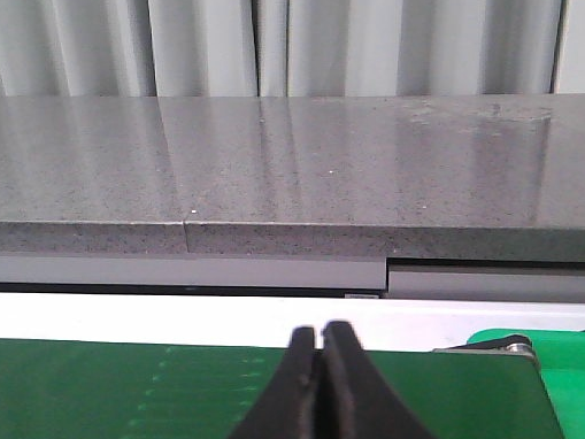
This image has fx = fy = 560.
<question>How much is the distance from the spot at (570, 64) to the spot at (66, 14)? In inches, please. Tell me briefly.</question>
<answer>The straight-line distance between the spot at (570, 64) and the spot at (66, 14) is 39.5 inches.</answer>
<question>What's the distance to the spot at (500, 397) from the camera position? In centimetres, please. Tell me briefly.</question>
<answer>The distance between the lens and the spot at (500, 397) is 39.3 centimetres.</answer>
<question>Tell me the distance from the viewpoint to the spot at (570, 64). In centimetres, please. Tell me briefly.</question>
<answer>Seen from the camera, the spot at (570, 64) lies at a depth of 108.4 centimetres.</answer>
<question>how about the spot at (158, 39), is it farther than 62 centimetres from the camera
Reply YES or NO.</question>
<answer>YES</answer>
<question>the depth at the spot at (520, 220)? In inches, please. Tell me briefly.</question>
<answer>From where the picture was taken, the spot at (520, 220) is about 23.1 inches away.</answer>
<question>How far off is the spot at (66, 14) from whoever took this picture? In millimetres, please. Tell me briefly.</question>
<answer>In this image, the depth of the spot at (66, 14) is roughly 1162 millimetres.</answer>
